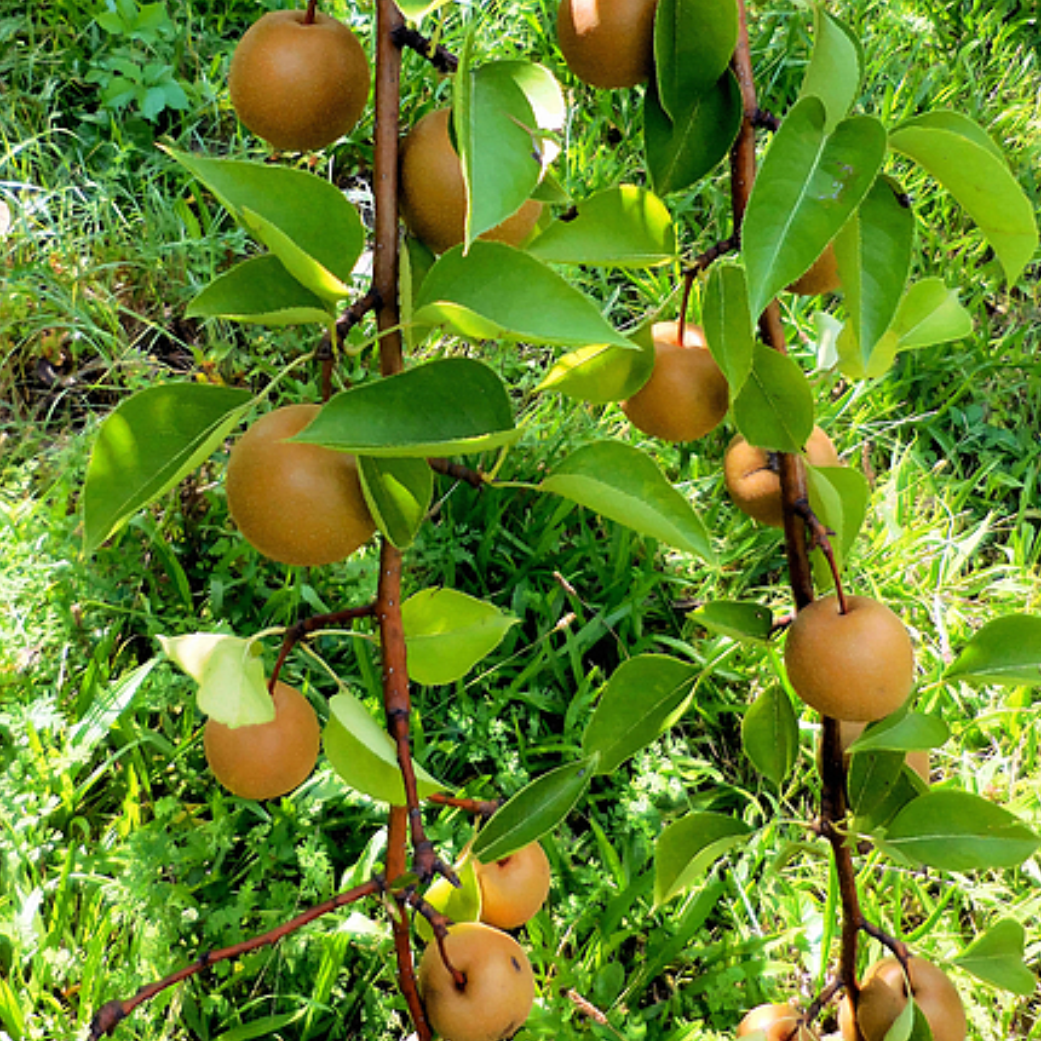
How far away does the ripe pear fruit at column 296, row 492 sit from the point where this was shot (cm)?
68.7 cm
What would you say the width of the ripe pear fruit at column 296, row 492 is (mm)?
67 mm
